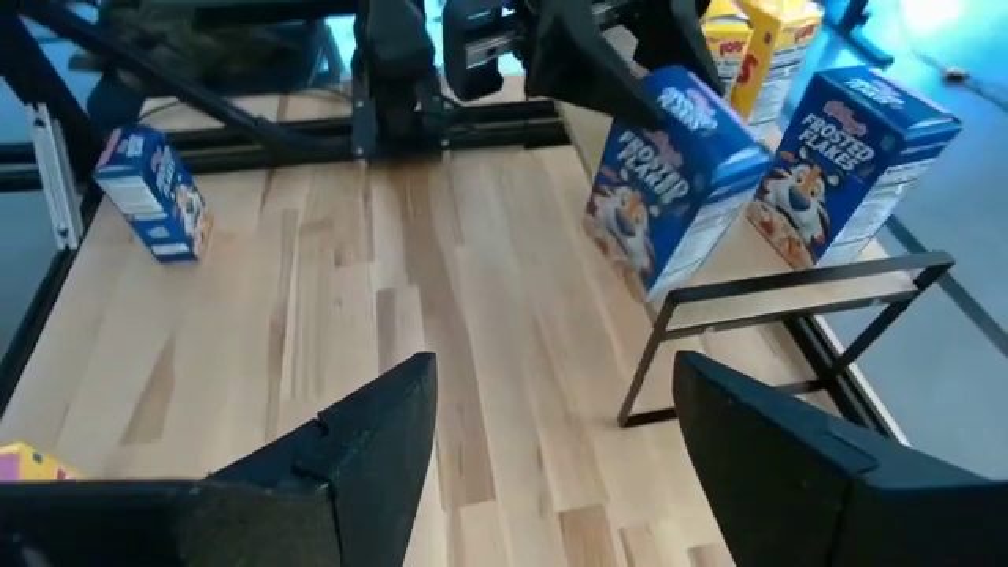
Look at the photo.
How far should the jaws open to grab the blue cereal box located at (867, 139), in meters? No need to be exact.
Approximately 0.08 m.

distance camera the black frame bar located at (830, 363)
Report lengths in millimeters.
Approximately 473 mm.

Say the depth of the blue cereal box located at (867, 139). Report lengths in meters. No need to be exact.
Approximately 0.29 m.

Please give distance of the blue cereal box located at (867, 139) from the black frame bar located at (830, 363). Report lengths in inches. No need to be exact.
Approximately 10 in.

